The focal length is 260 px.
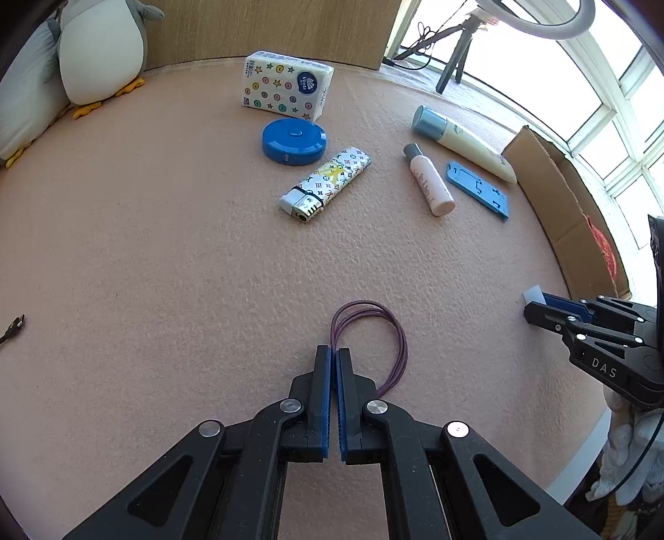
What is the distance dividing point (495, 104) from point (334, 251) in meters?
0.66

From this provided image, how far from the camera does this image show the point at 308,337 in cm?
12.8

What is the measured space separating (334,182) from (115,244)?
14.9cm

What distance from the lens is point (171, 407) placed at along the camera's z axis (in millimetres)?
96

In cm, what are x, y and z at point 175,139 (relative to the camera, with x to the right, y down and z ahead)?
(-12.8, -10.9, 16.7)

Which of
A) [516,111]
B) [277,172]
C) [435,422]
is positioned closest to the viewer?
[435,422]

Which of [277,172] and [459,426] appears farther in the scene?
[277,172]

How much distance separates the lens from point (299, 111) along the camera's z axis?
196 millimetres

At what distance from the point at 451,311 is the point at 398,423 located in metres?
0.11

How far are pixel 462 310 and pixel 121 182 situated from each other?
0.860ft

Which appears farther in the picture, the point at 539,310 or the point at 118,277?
the point at 539,310

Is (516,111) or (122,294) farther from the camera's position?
(516,111)

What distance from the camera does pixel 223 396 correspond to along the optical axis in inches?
4.16

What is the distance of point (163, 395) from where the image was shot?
9.7cm

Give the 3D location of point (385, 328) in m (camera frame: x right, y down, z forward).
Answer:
(0.030, 0.032, 0.140)

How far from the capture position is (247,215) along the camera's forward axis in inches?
5.94

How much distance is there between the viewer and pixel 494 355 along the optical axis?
15.0cm

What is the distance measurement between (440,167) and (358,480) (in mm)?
258

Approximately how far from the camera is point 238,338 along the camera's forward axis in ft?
0.39

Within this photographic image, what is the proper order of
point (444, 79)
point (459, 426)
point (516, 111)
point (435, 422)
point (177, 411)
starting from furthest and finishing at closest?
point (516, 111), point (444, 79), point (435, 422), point (177, 411), point (459, 426)

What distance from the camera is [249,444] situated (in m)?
0.05

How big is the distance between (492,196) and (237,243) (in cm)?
23.6

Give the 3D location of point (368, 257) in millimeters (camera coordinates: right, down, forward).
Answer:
(22, -8, 158)
